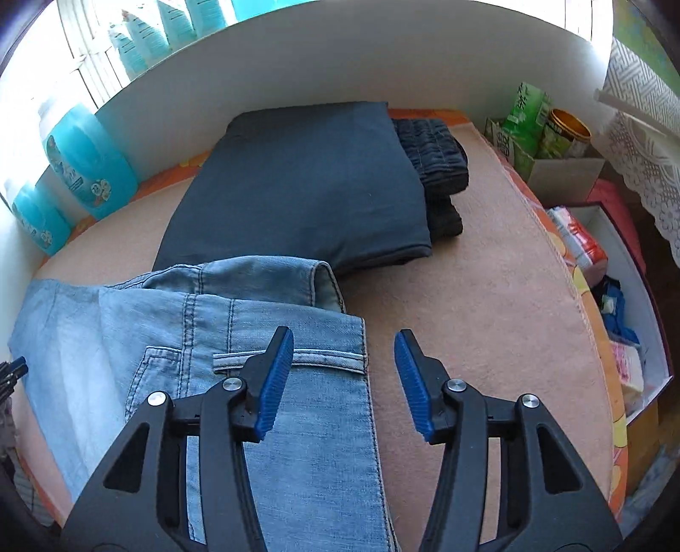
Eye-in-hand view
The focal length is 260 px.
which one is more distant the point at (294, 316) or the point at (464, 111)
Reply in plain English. For the point at (294, 316) versus the point at (464, 111), the deeper object is the point at (464, 111).
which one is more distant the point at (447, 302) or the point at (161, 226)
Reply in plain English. For the point at (447, 302) versus the point at (161, 226), the deeper object is the point at (161, 226).
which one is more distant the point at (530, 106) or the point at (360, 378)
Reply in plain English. For the point at (530, 106) versus the point at (360, 378), the deeper object is the point at (530, 106).
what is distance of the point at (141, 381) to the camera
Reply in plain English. From the viewpoint of this photo, the point at (141, 381) is 11.0 cm away.
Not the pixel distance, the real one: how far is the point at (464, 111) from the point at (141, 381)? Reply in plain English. The Euclidean distance from the point at (464, 111) to the point at (141, 381) measures 49.2 cm.
